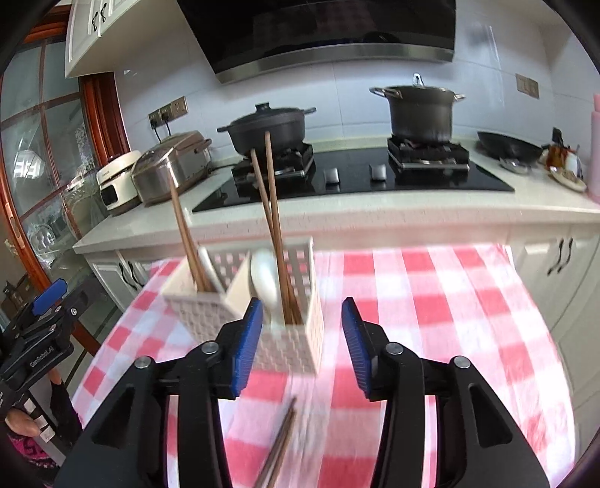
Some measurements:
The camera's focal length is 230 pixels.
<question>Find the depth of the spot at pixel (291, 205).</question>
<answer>17.7 inches.</answer>
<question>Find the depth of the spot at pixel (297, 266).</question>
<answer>9.7 inches.</answer>
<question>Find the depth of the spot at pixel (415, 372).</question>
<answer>2.4 inches.</answer>
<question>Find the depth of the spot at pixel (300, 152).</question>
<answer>24.1 inches.</answer>
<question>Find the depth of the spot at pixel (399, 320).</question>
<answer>11.6 inches.</answer>
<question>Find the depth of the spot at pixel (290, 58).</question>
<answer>24.2 inches.</answer>
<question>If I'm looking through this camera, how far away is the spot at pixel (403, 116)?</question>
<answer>19.6 inches.</answer>
